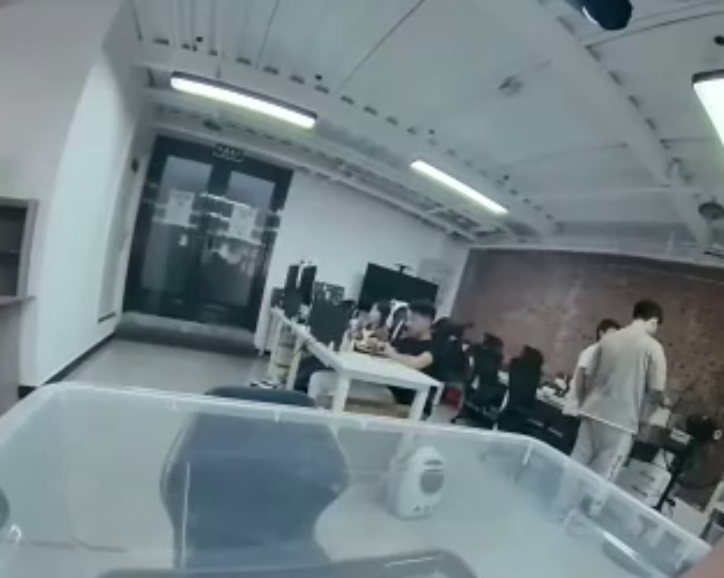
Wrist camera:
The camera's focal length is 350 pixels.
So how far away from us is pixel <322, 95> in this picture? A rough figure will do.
about 3.3 meters

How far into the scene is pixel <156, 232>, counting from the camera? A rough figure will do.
about 4.5 meters

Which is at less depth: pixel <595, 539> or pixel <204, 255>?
pixel <595, 539>

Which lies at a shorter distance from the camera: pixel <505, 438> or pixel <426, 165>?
pixel <505, 438>

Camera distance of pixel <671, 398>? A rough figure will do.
about 2.5 meters

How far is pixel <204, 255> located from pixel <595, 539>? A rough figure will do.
about 5.2 meters

